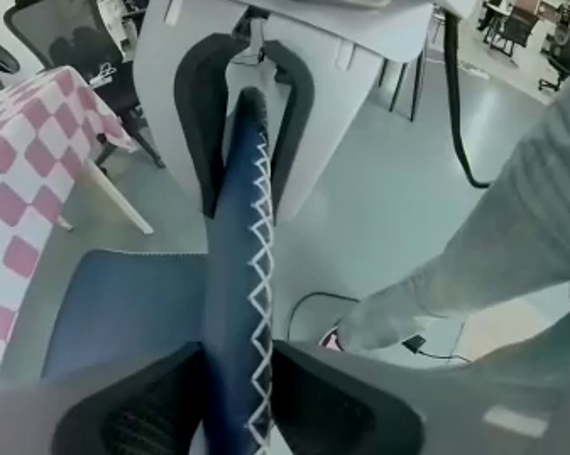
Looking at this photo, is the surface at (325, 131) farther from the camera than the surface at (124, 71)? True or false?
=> False
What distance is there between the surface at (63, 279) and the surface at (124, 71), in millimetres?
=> 1147
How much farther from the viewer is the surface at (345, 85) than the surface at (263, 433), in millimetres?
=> 26
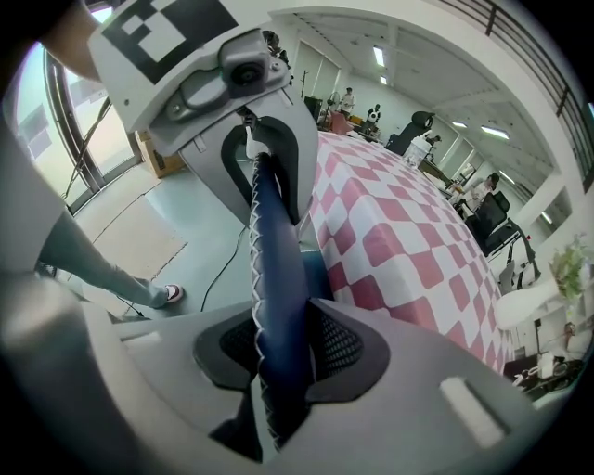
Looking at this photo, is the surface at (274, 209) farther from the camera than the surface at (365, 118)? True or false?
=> False
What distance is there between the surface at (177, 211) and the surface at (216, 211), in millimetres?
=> 376
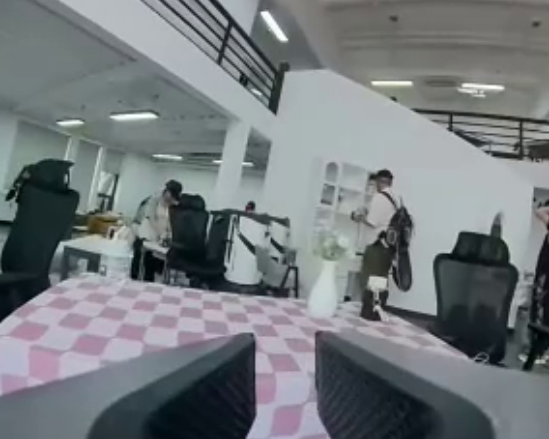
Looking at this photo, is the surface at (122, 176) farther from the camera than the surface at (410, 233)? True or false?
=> True
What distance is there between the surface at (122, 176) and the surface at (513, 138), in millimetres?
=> 7638
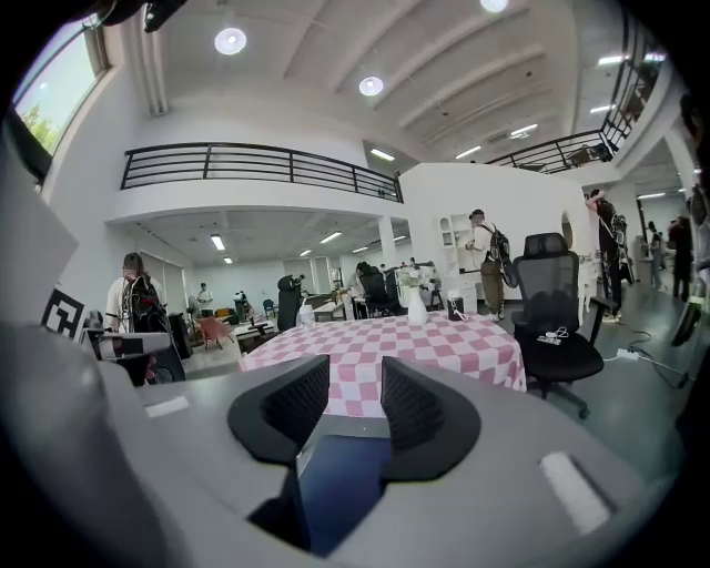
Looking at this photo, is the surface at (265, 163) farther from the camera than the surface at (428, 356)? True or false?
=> True
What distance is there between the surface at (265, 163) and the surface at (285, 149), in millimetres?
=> 562
